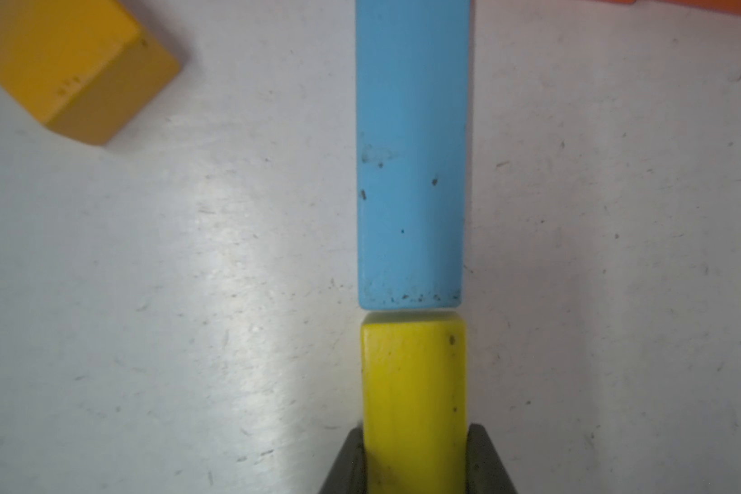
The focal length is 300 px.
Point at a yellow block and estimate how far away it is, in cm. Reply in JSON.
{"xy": [413, 389], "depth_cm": 7.6}
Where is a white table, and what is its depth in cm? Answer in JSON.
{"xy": [130, 319], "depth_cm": 8.2}
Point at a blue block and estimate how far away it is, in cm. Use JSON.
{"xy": [411, 150], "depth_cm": 7.9}
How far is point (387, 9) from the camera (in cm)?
7.4
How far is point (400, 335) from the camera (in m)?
0.076
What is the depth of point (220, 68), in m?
0.080
